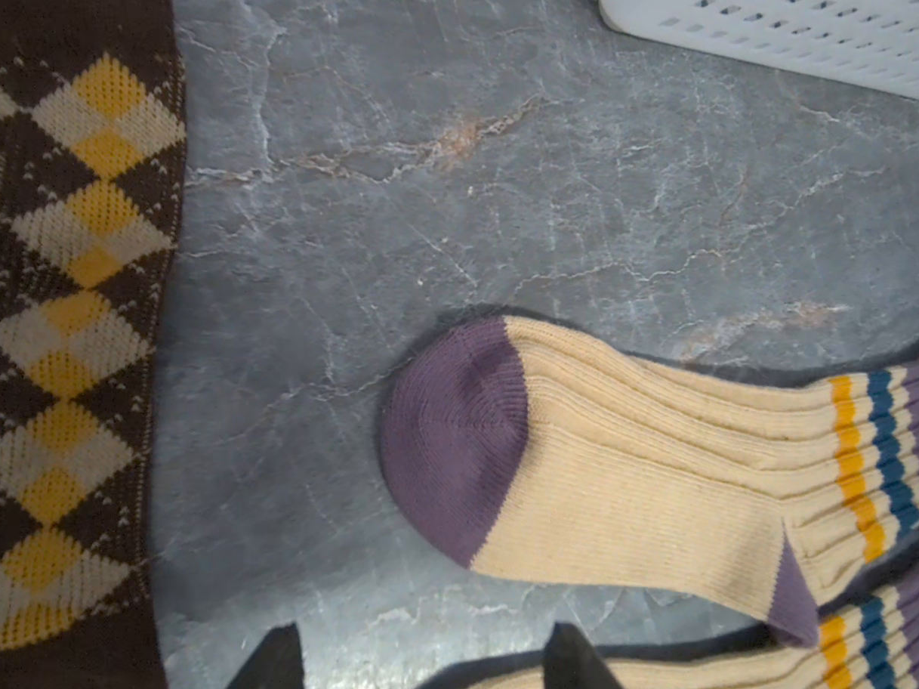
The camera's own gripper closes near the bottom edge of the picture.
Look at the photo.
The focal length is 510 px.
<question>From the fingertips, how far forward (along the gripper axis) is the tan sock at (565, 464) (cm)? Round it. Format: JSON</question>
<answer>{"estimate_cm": 7}</answer>
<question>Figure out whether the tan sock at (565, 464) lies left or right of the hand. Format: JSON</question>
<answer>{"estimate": "right"}</answer>
